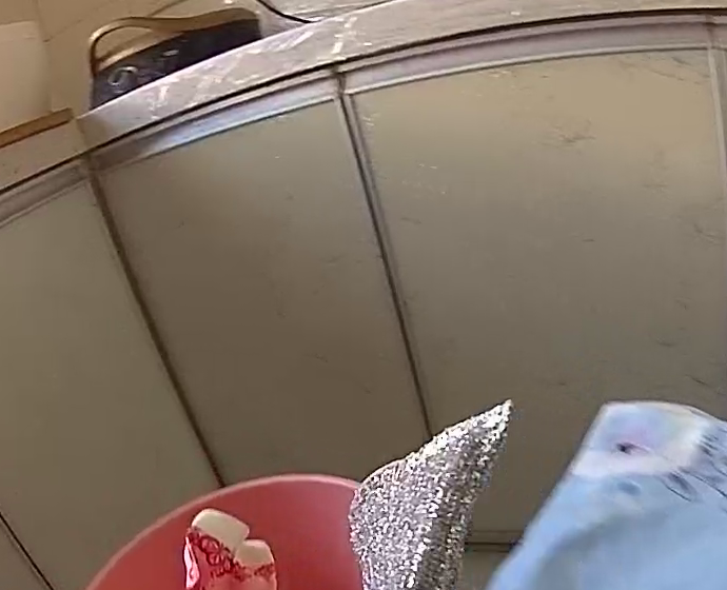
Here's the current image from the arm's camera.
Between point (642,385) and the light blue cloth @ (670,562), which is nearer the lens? light blue cloth @ (670,562)
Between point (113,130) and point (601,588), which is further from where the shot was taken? point (113,130)
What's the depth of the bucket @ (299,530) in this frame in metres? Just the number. 0.421
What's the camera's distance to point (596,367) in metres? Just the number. 0.731
